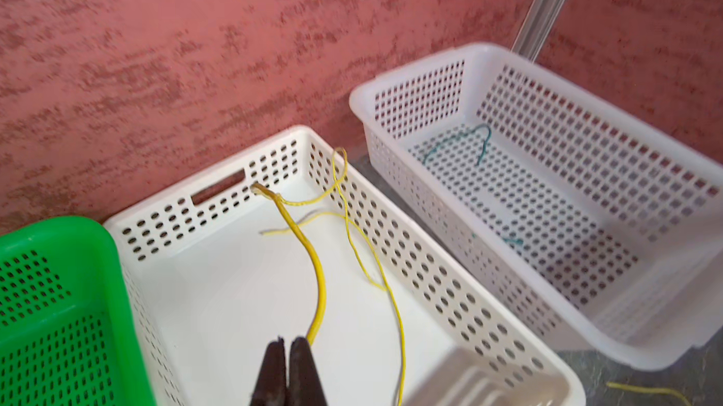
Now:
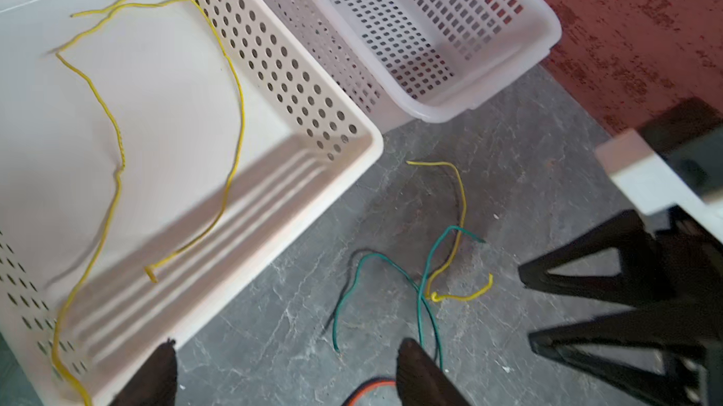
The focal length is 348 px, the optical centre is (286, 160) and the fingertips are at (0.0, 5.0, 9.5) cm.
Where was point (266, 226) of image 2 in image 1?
out of view
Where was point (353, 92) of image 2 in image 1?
[520, 312]
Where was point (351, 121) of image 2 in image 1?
[534, 355]
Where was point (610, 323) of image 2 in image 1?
out of view
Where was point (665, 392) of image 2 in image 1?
out of view
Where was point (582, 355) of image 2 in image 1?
out of view
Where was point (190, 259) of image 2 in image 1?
out of view
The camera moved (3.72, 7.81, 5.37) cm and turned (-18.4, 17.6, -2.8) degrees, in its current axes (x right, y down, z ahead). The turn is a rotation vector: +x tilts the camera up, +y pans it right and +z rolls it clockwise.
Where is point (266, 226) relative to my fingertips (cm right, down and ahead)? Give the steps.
Match in image 1: out of view, so can't triangulate
Depth by eye ≈ 30.3 cm
Right of the camera ≈ -1.8 cm
Down from the camera ≈ 5.3 cm
From the fingertips = (right, down, depth) - fingertips = (-1.8, 5.3, 30.3) - (0.0, 5.0, 9.5) = (-1.8, 0.3, 20.8) cm
Between the fingers? no
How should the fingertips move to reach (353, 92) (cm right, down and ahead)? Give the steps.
Match in image 1: (520, 312)
Lens distortion: small, but non-square pixels can throw off triangulation
Depth by eye ≈ 32.9 cm
Right of the camera ≈ 6.3 cm
Down from the camera ≈ -6.0 cm
From the fingertips = (right, down, depth) - fingertips = (6.3, -6.0, 32.9) - (0.0, 5.0, 9.5) = (6.3, -11.0, 23.4) cm
Between the fingers? no
